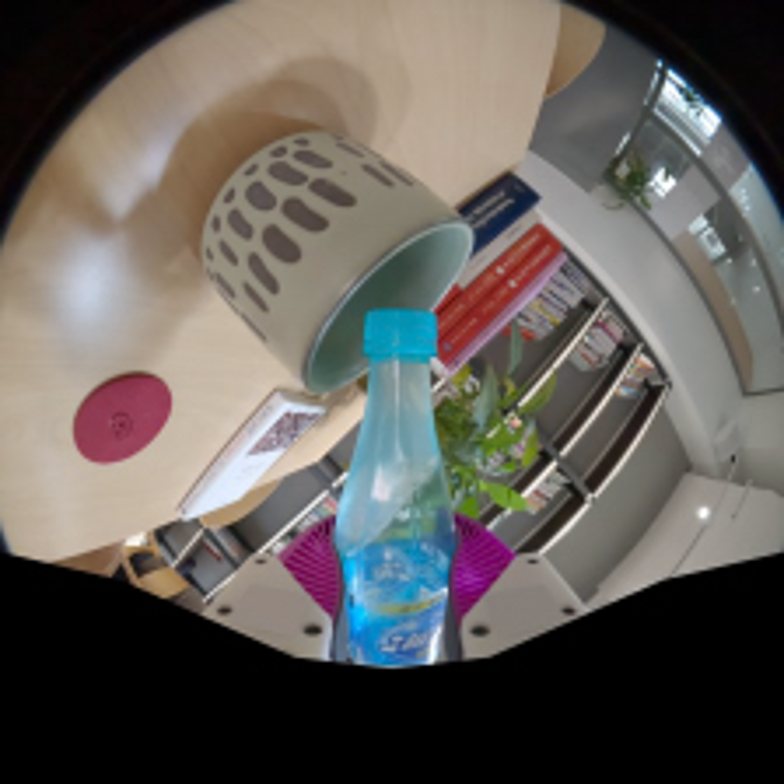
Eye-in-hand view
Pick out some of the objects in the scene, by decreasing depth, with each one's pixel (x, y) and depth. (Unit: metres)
- bookshelf: [204, 558], 2.127 m
- bookshelf: [586, 428], 1.604 m
- white QR code sign: [281, 421], 0.351 m
- red book: [519, 285], 0.293 m
- red book: [530, 243], 0.288 m
- dark blue book: [491, 211], 0.280 m
- white spotted pot: [316, 232], 0.080 m

